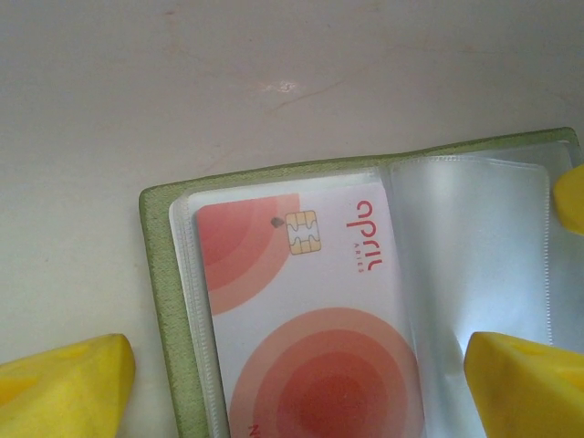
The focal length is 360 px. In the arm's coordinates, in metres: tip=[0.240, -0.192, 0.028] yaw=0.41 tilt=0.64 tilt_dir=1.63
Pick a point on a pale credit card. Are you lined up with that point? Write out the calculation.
Pale credit card: at (300, 320)
Spot straight below the gripper: (298, 352)
Offset right in the picture ≈ 0.000 m
Offset up in the picture ≈ 0.009 m
Picture right, in the arm's axes = (cos(yaw), sin(yaw)) = (cos(0.41), sin(0.41)) = (0.917, 0.399)
Picture up, in the arm's axes = (-sin(yaw), cos(yaw)) = (-0.399, 0.917)
Move = offset right × picture right + offset up × picture up = 0.000 × (0.917, 0.399) + 0.009 × (-0.399, 0.917) = (-0.004, 0.008) m
Goal = tip + move = (0.240, -0.192) + (-0.004, 0.008) = (0.236, -0.184) m
Distance to move = √((-0.004)² + 0.008²) = 0.009 m
Lined up (within 0.02 m)? 0.009 < 0.02, so yes
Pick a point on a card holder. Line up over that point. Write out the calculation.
Card holder: at (168, 301)
Spot straight below the gripper: (298, 352)
Offset right in the picture ≈ -0.033 m
Offset up in the picture ≈ 0.013 m
Picture right, in the arm's axes = (cos(yaw), sin(yaw)) = (cos(0.41), sin(0.41)) = (0.917, 0.399)
Picture up, in the arm's axes = (-sin(yaw), cos(yaw)) = (-0.399, 0.917)
Move = offset right × picture right + offset up × picture up = -0.033 × (0.917, 0.399) + 0.013 × (-0.399, 0.917) = (-0.035, -0.001) m
Goal = tip + move = (0.240, -0.192) + (-0.035, -0.001) = (0.205, -0.193) m
Distance to move = √((-0.035)² + (-0.001)²) = 0.035 m
Lined up to begin with (within 0.02 m)? 0.035 ≥ 0.02, so no
